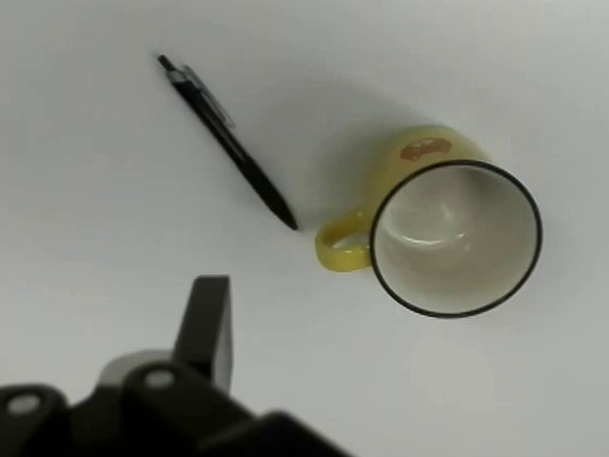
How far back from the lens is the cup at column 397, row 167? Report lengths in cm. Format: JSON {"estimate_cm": 43.7}
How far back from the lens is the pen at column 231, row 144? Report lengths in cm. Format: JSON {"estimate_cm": 48.6}
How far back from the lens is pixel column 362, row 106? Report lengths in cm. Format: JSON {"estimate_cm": 48.5}
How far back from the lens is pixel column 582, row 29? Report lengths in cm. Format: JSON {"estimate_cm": 47.1}
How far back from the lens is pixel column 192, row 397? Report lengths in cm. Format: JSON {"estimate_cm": 11.2}
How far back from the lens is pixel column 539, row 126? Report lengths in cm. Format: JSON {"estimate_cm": 49.4}
